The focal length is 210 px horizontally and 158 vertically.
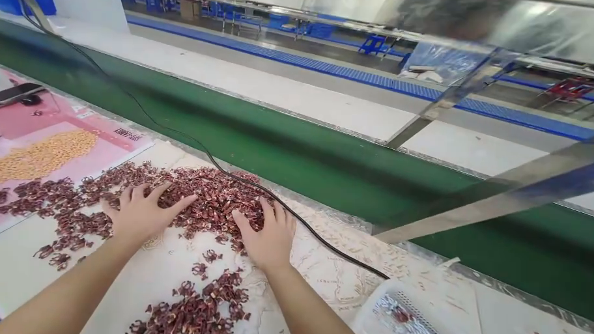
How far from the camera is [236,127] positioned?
66.7cm

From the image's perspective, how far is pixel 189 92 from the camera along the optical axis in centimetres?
72.1

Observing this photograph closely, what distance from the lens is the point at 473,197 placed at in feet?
1.230

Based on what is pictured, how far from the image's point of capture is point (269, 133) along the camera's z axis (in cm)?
69.1

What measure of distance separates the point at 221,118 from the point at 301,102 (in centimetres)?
41.8

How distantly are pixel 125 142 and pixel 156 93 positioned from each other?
345 mm

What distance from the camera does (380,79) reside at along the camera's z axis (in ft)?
12.963

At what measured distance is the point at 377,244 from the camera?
51.8cm

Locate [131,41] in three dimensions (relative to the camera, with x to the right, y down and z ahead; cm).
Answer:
(-103.4, -106.2, 98.1)

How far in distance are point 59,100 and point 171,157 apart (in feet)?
1.715

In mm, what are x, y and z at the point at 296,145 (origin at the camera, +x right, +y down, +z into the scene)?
(-6, -97, 695)

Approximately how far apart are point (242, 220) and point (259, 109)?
596mm

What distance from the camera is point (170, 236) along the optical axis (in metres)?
0.385

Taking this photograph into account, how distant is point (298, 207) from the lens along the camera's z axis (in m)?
0.522

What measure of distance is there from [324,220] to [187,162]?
381 mm

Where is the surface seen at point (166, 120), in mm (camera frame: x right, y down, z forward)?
(-426, -199, 583)

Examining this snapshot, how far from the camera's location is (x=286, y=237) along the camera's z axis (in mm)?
422

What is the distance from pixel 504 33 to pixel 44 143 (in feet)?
3.693
